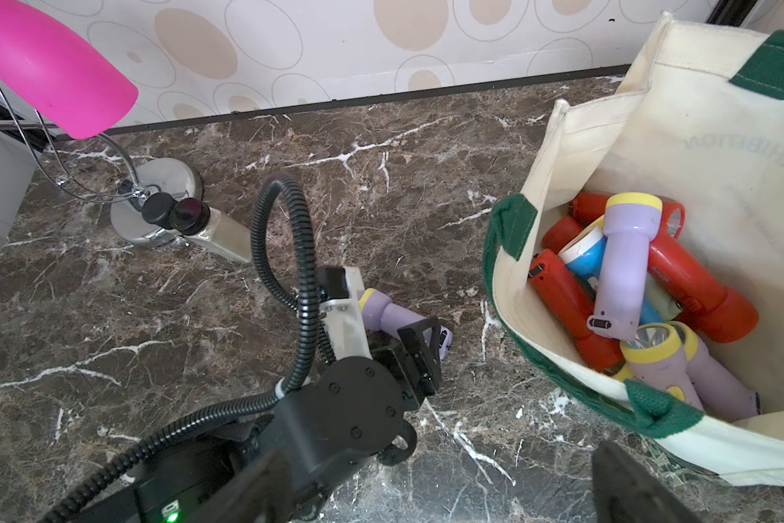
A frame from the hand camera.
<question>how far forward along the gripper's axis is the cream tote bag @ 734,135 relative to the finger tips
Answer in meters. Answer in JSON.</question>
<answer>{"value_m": 0.233}</answer>
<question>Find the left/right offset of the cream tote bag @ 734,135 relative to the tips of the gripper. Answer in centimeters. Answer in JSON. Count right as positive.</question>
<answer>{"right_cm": 24.3}</answer>
